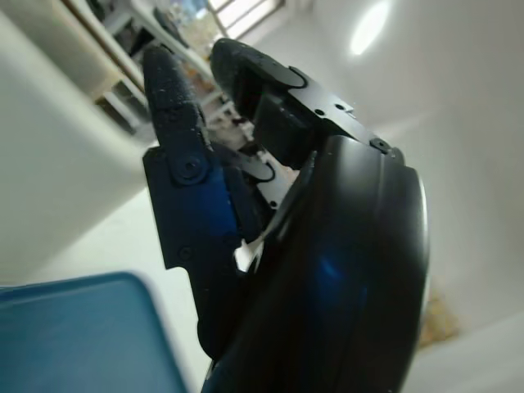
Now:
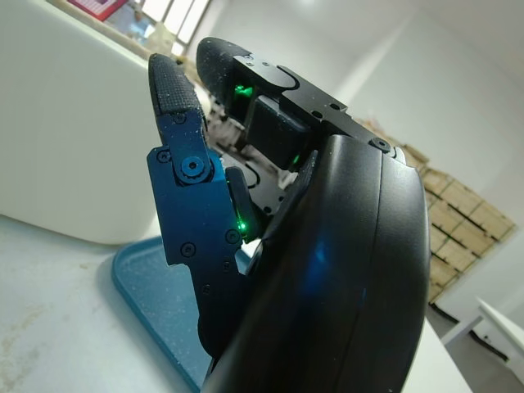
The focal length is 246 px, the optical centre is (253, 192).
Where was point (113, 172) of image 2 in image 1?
[11, 202]
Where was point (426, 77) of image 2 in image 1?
[427, 168]
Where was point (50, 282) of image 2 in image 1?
out of view
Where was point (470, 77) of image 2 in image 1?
[465, 185]
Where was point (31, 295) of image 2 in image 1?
out of view
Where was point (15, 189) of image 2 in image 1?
out of view
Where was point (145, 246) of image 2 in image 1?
[32, 287]
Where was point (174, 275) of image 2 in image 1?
[51, 337]
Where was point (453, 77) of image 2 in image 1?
[450, 179]
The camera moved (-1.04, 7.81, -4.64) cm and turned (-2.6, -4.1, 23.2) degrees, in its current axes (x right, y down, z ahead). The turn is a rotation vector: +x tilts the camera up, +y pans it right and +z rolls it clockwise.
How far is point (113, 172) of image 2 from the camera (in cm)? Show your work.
In image 1: (11, 202)
Lens distortion: small
Without the rotation = (11, 202) rotated by (2.6, 4.1, -23.2) degrees = (64, 275)
Disparity in y = 275 − 172 = 103 px
Pixels from centre = 275 − 192 = 83 px
Depth = (focal length × move down − pixels from centre × move ahead) ÷ disparity = (246 × 7.81 − 83 × (-4.64)) ÷ 103 = (1921.26 − (-385.12)) ÷ 103 = 2306.38 ÷ 103 = 22.4 cm
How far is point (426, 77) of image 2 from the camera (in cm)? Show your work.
In image 1: (427, 168)
Lens distortion: small
Without the rotation = (427, 168) rotated by (2.6, 4.1, -23.2) degrees = (429, 81)
Disparity in y = 81 − 77 = 4 px, too small to triangulate
Estimated depth ≈ 280.0 cm
